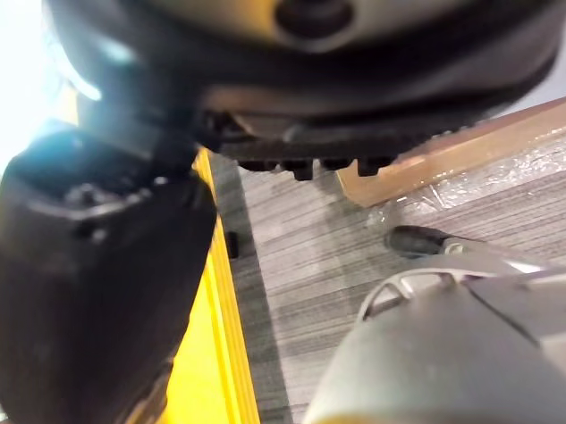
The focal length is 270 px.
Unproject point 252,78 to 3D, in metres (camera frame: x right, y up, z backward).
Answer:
(-0.004, 0.019, -0.039)

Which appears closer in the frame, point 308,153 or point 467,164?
point 308,153

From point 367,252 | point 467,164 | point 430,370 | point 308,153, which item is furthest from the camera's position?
point 367,252

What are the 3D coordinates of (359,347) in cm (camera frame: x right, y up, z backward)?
(3.5, -6.1, -12.0)

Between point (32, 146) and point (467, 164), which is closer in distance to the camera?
point (32, 146)

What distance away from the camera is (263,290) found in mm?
700

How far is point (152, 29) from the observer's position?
0.114 ft

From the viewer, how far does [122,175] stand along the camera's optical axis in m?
0.043

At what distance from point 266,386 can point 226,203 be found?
0.482 metres

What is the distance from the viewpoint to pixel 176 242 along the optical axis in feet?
0.157

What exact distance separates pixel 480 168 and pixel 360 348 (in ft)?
1.877

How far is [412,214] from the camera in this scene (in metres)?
0.577

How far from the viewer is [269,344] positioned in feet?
2.231

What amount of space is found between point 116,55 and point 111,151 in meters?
0.014

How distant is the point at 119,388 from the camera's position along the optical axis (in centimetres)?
4.5

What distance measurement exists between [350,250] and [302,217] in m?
0.140

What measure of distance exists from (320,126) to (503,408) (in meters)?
0.087

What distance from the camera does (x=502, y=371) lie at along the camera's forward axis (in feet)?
0.258

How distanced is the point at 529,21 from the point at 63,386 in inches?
3.43

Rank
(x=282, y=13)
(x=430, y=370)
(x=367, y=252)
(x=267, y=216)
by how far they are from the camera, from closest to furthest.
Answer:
1. (x=282, y=13)
2. (x=430, y=370)
3. (x=367, y=252)
4. (x=267, y=216)

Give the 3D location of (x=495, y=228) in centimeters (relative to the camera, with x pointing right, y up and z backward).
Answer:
(41.2, -3.3, -51.8)

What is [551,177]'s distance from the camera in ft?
1.616

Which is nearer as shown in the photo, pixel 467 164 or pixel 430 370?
pixel 430 370
